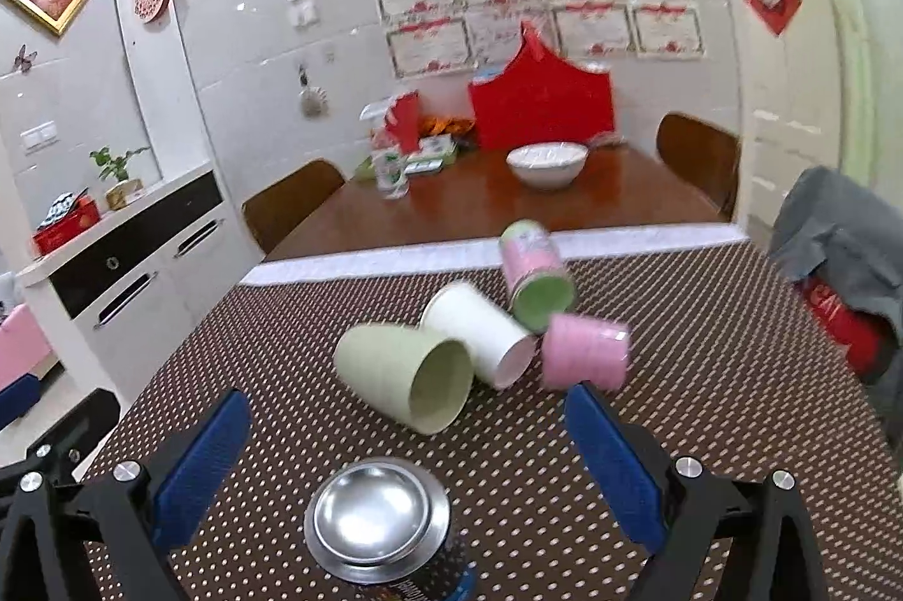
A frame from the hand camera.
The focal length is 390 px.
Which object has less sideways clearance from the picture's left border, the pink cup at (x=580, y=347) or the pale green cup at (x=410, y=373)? the pale green cup
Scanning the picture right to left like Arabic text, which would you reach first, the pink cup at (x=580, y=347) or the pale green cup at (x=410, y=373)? the pink cup
